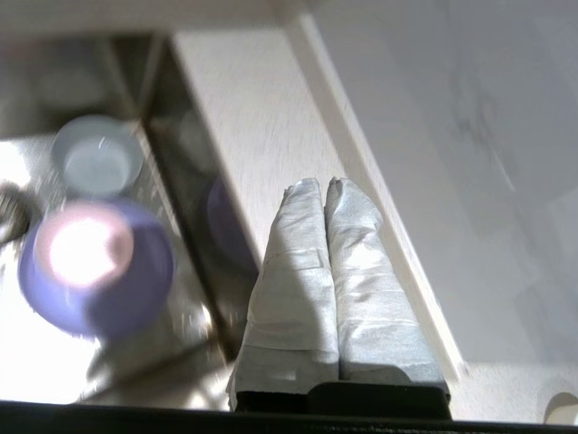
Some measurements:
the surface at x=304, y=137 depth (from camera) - 516 mm.
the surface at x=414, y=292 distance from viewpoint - 477 mm.
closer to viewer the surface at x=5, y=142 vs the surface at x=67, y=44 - The surface at x=67, y=44.
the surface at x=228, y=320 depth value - 588 mm.
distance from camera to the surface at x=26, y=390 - 487 mm.
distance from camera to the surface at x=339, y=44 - 511 mm.
